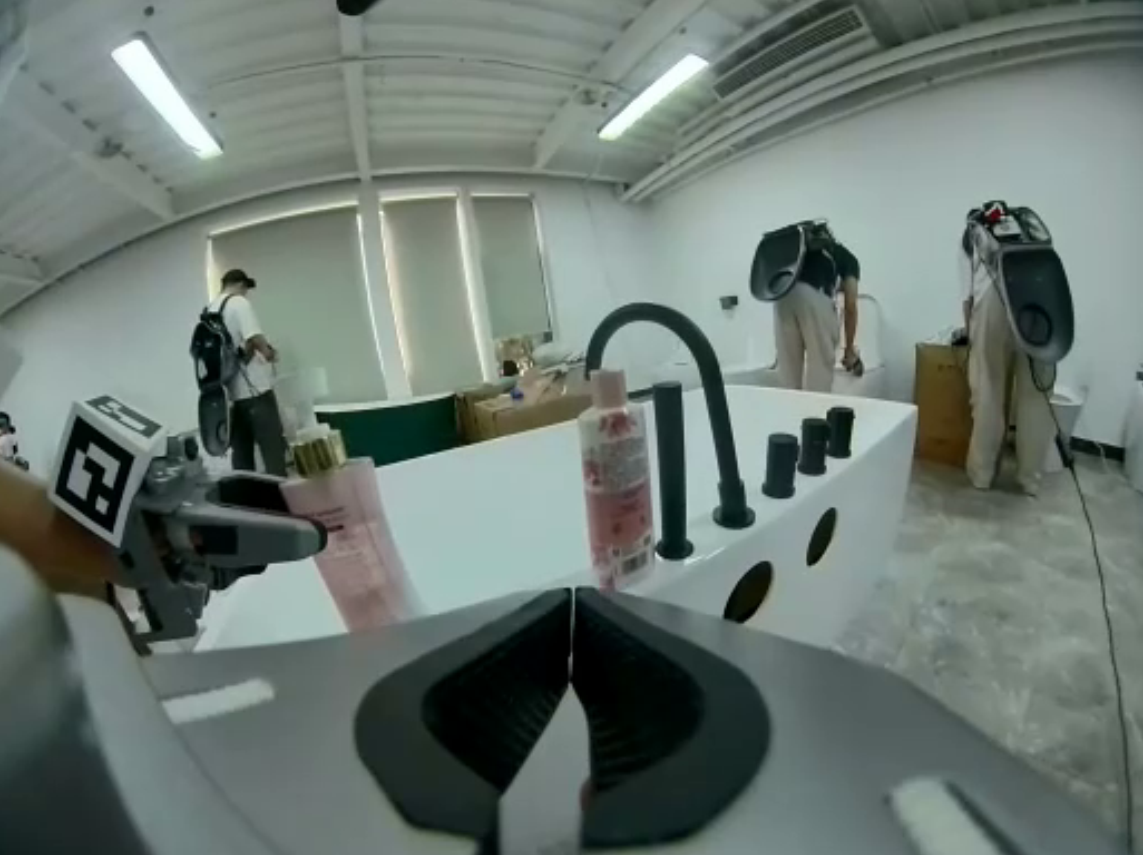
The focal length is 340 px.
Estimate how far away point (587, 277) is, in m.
3.372
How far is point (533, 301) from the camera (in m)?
3.276
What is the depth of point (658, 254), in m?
3.600
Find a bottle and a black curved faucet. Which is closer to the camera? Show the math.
Bottle: pixel (613, 426), depth ≈ 26.4 cm
Black curved faucet: pixel (731, 513), depth ≈ 36.4 cm
Comparison: 26.4 < 36.4
Closer: bottle
